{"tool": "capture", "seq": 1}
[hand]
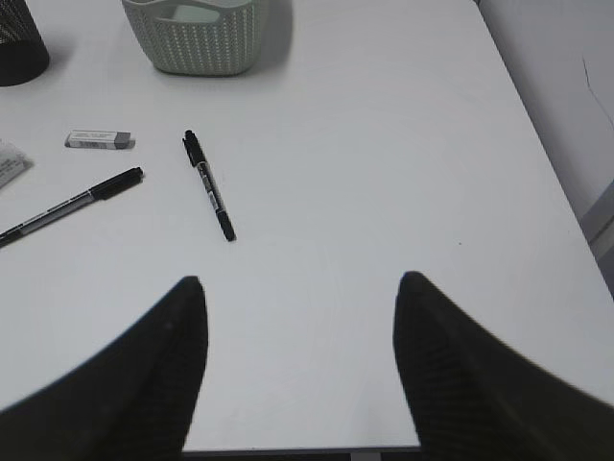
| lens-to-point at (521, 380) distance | 0.07 m |
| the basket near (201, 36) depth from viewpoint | 0.48 m |
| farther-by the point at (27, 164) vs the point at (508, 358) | 0.37 m |
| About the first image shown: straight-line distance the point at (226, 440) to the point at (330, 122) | 0.31 m |
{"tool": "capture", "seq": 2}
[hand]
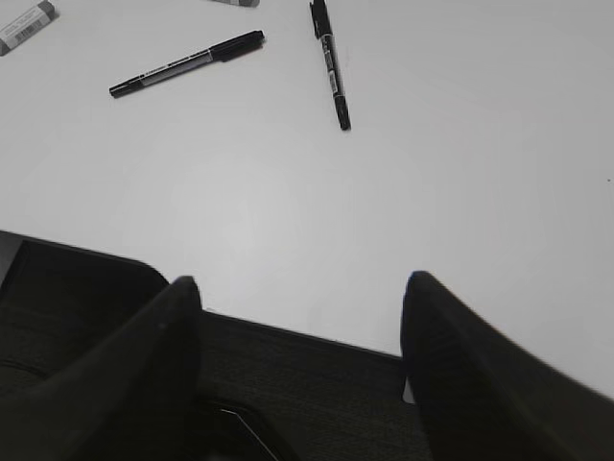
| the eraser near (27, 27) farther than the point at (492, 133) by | 0.06 m |
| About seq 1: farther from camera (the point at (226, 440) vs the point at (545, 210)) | The point at (545, 210) |
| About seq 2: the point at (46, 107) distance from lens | 0.40 m |
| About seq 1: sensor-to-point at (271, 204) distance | 0.43 m |
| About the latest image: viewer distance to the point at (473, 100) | 0.38 m |
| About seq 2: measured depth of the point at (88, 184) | 0.37 m |
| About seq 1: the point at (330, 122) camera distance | 0.49 m |
